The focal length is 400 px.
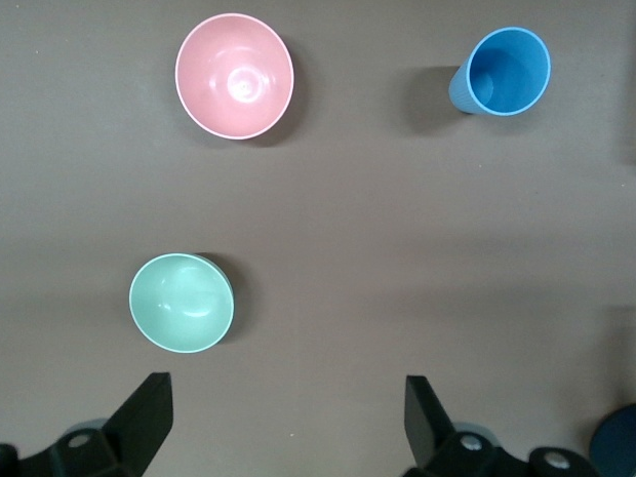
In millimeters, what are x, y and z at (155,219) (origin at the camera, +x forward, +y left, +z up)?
(542, 222, 27)

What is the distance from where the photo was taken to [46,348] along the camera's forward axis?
58.7 cm

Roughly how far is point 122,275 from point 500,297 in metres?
0.530

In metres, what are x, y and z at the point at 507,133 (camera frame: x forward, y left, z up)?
(0.503, -0.241, 0.133)

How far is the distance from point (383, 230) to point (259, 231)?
16.8cm

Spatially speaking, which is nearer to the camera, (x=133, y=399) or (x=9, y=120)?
(x=133, y=399)

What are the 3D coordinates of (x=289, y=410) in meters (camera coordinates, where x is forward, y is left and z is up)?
(0.594, 0.042, -0.259)

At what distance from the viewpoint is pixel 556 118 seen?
49.8 cm

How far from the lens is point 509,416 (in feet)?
1.910

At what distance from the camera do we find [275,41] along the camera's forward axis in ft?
1.484

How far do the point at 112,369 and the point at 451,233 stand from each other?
0.532 meters

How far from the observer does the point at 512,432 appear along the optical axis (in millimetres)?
587

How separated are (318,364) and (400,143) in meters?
0.331

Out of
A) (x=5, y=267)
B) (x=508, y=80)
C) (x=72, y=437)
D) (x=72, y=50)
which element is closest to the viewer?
(x=72, y=437)

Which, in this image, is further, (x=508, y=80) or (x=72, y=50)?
(x=72, y=50)

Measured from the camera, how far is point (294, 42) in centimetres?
49.0

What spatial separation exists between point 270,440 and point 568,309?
47.6 centimetres

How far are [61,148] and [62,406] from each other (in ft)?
1.286

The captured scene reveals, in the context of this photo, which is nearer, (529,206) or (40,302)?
(529,206)

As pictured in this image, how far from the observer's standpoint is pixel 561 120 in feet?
1.634

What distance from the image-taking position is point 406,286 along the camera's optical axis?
21.57 inches

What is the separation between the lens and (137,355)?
23.02 inches

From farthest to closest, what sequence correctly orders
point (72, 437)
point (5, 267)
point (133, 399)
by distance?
point (5, 267), point (133, 399), point (72, 437)
